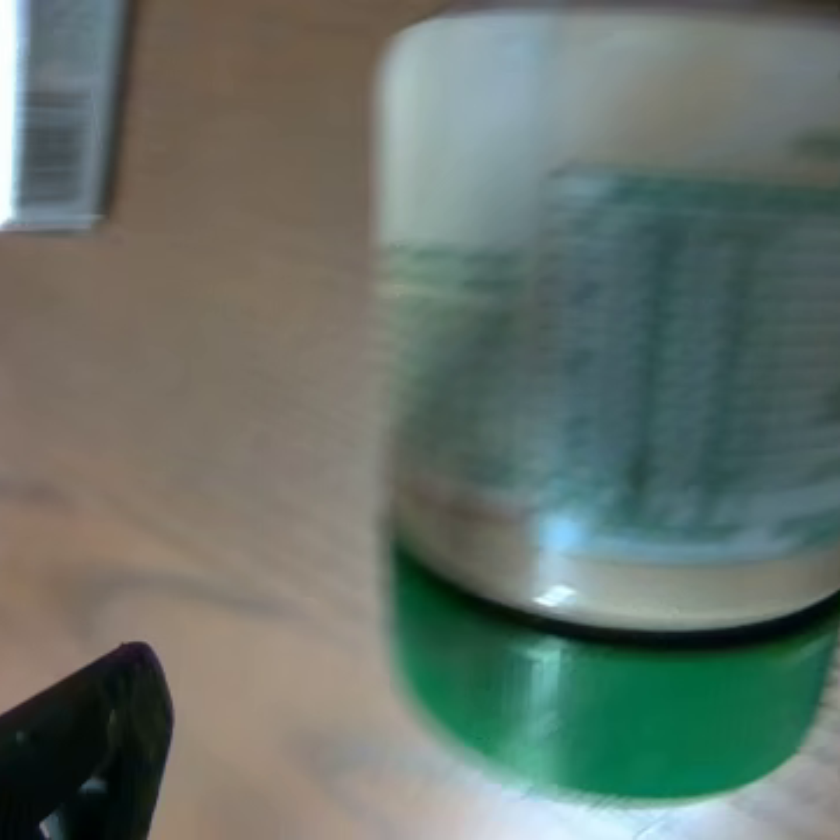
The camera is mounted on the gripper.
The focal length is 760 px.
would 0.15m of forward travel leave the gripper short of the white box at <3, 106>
No
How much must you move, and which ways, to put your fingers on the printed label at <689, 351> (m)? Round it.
About 0.02m right, 0.05m up and 0.00m back.
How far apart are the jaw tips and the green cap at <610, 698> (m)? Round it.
It's 0.01m.
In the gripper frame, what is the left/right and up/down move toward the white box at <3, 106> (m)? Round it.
Move the gripper 0.11m left and 0.07m up.
